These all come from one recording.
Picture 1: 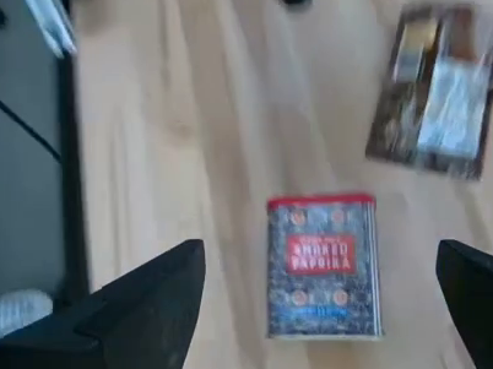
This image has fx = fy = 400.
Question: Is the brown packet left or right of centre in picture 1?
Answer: Right

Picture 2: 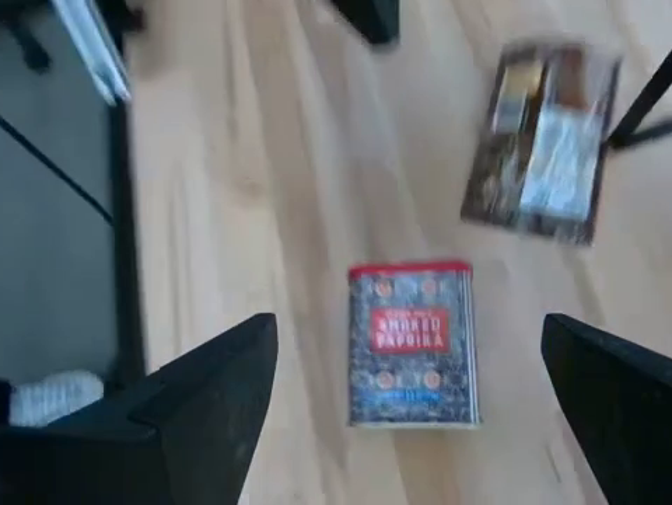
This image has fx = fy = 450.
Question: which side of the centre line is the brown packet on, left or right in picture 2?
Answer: Right

